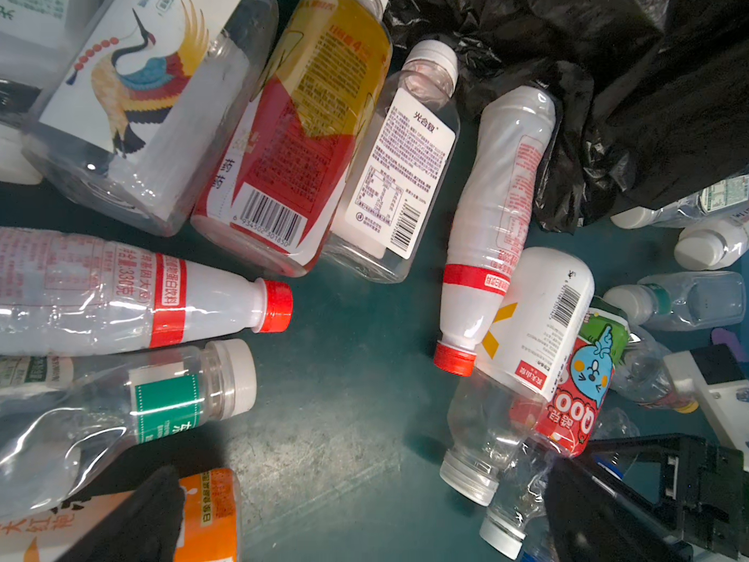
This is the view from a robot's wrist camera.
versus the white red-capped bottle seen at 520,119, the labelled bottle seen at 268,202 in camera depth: closer
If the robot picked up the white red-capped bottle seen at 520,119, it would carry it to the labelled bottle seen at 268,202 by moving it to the left in the frame.
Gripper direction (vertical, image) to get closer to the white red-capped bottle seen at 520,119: up.
